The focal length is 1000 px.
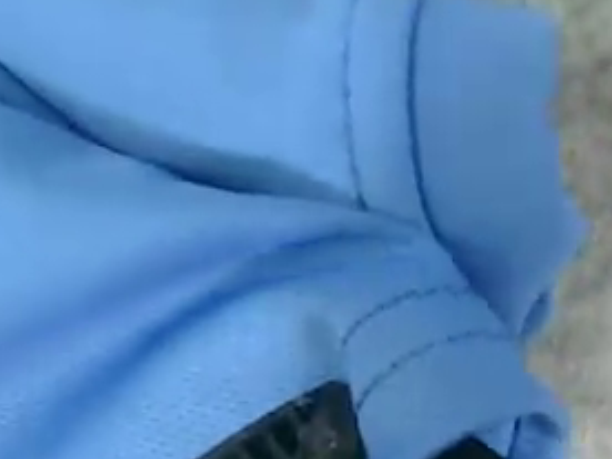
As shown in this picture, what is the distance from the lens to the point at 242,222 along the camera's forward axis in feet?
0.469

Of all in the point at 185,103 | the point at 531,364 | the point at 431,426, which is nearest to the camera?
the point at 431,426

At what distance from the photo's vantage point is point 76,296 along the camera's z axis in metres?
0.145

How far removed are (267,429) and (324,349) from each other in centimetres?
2.2

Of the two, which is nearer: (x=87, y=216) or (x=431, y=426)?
(x=431, y=426)

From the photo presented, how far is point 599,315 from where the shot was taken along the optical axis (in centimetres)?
16.2

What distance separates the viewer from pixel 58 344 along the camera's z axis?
0.488ft

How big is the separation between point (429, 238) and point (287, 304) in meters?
0.023

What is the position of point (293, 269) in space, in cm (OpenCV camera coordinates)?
(-0.2, 0.6, 14.5)

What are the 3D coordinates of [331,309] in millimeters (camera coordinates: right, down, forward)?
(4, 11, 142)

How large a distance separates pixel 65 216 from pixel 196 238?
18 millimetres

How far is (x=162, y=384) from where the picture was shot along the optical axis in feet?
0.493

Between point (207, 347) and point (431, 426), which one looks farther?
point (207, 347)

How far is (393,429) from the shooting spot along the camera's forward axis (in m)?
0.123

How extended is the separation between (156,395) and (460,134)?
0.193 ft

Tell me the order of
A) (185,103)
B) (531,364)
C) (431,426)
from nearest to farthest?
(431,426)
(185,103)
(531,364)

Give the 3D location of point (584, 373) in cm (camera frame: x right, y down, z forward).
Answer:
(4.7, 2.5, 16.6)

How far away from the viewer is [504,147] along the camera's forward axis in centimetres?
14.1

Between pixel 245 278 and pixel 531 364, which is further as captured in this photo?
pixel 531 364

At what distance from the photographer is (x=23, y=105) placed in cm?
14.7

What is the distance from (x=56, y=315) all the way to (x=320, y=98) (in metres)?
0.048

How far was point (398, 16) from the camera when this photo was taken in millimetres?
137

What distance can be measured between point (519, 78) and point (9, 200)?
0.072 meters
